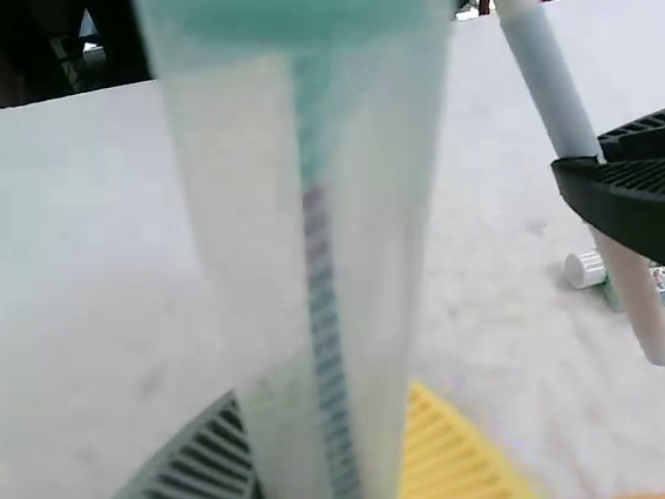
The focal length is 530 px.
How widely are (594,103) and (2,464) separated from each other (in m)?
0.44

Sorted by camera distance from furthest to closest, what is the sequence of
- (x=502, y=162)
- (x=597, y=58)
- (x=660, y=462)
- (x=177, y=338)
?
(x=597, y=58) → (x=502, y=162) → (x=177, y=338) → (x=660, y=462)

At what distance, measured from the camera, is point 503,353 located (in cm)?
26.7

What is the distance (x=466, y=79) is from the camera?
436 mm

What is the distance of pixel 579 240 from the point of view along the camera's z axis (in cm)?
31.4

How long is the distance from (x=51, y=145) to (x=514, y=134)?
0.35 metres

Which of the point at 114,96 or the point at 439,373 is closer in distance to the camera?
the point at 439,373

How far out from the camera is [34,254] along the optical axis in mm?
337

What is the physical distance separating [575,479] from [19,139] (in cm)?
43.8

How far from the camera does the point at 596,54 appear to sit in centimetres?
45.0

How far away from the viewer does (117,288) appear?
31.5 cm

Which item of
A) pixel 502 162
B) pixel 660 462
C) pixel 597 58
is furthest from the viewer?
pixel 597 58

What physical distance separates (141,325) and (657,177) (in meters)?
0.26

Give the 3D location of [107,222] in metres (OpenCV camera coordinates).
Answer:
(-0.147, -0.017, 0.352)

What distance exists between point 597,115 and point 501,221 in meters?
0.14

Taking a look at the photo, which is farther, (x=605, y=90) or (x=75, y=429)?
(x=605, y=90)

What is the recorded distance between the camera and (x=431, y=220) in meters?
0.33

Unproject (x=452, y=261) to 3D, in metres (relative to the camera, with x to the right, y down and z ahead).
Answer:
(0.071, 0.007, 0.310)

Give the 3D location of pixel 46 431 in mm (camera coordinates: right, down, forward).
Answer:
(-137, 87, 258)

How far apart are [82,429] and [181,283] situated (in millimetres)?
92

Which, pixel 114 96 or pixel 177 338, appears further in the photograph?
pixel 114 96

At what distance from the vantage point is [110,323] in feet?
0.98

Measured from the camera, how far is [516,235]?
1.050 ft
